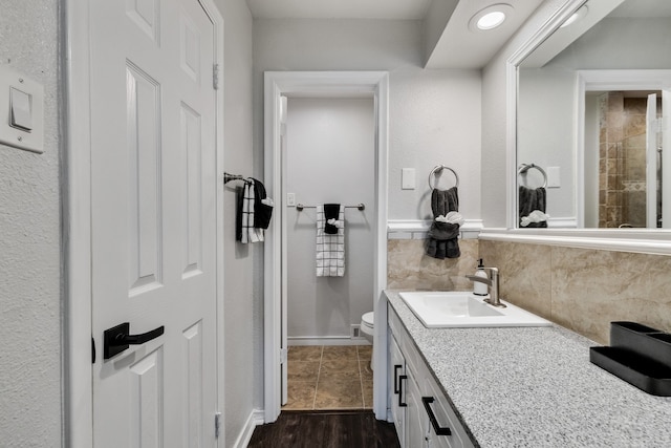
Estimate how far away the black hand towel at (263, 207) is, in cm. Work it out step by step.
Opposite edges: (262, 182), (263, 229)
Actual span ≈ 25.1 cm
Span in the image = sqrt((263 - 262)^2 + (229 - 182)^2) = 47 px
Focal length ≈ 290 px
Distance from the camera = focal length * actual span / span in the image = 290 * 25.1 / 47 = 154.9 cm
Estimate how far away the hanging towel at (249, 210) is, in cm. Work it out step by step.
Opposite edges: (250, 177), (250, 243)
Actual span ≈ 33.5 cm
Span in the image = 243 - 177 = 66 px
Distance from the camera = focal length * actual span / span in the image = 290 * 33.5 / 66 = 147.2 cm
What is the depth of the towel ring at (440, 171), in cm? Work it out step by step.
Opposite edges: (428, 177), (458, 177)
Actual span ≈ 18.9 cm
Span in the image = 458 - 428 = 30 px
Distance from the camera = focal length * actual span / span in the image = 290 * 18.9 / 30 = 182.7 cm
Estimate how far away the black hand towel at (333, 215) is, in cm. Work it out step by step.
Opposite edges: (331, 203), (331, 234)
Actual span ≈ 29.3 cm
Span in the image = 234 - 203 = 31 px
Distance from the camera = focal length * actual span / span in the image = 290 * 29.3 / 31 = 274.1 cm
